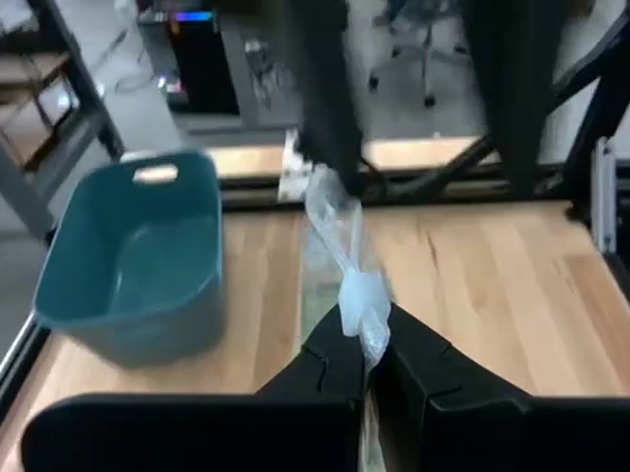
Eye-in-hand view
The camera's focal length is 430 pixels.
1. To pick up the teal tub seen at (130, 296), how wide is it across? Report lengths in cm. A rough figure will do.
22
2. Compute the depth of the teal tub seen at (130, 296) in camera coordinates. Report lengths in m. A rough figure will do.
0.58
